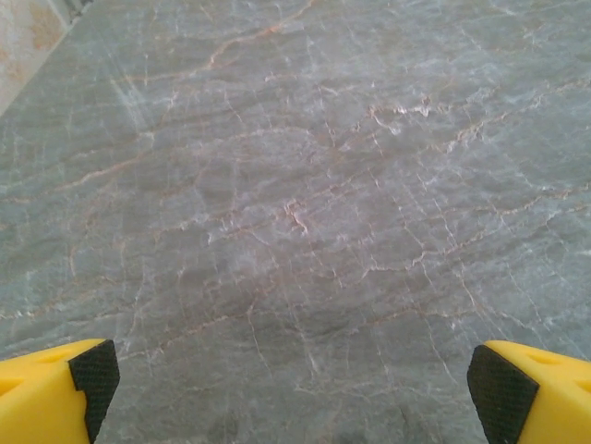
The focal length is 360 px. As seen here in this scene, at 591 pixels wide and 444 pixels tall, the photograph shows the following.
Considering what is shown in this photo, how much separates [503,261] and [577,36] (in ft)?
0.66

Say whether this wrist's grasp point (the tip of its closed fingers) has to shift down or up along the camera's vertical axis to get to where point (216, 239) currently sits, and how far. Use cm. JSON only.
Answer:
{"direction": "up", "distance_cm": 2.6}

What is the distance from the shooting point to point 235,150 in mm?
221

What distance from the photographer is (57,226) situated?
0.20 m

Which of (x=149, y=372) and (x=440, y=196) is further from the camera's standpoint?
(x=440, y=196)

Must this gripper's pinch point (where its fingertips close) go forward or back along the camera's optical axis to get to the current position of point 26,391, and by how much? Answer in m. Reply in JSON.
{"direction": "back", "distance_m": 0.029}

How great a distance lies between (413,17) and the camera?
0.29 meters

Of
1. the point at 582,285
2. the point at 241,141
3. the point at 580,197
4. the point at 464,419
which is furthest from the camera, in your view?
the point at 241,141

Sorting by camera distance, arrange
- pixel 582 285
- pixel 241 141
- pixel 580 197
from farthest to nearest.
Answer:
pixel 241 141 → pixel 580 197 → pixel 582 285

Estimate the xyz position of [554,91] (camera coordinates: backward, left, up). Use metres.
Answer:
(-0.224, -0.164, 0.082)

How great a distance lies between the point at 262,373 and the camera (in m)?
0.15

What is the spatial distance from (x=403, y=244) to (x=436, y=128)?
85mm

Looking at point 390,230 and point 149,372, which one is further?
point 390,230

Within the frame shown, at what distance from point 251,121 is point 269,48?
0.08 metres

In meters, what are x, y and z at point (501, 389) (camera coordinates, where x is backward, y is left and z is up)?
(-0.081, -0.047, -0.037)

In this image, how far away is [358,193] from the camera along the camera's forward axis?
194mm

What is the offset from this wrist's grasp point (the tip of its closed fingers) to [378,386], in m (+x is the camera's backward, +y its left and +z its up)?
(-0.047, -0.033, -0.029)

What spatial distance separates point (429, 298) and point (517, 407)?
0.276 ft

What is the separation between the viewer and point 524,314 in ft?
0.49

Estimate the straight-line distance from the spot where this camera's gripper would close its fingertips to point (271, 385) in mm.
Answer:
60

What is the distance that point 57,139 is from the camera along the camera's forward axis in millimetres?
243

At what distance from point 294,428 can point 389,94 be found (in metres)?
0.20

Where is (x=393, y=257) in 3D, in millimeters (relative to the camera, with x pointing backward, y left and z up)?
(-171, -48, -16)

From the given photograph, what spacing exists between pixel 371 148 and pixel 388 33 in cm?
12.4

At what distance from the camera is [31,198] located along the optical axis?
21.4cm

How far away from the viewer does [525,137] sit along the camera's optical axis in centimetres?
20.5
